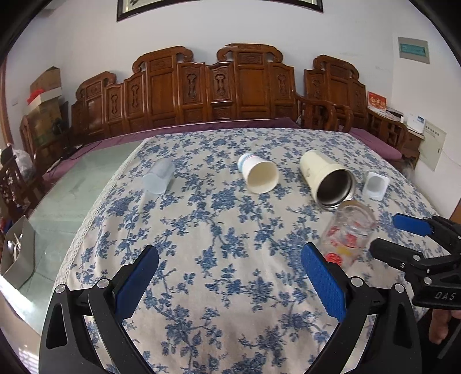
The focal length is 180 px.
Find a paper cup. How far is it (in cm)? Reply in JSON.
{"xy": [259, 175], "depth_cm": 34.4}
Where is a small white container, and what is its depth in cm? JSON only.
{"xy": [375, 185], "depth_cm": 31.9}
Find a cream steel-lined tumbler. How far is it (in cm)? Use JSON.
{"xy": [328, 181], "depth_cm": 31.8}
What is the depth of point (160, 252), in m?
0.252
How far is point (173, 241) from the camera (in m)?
0.269
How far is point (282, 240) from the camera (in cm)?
26.4
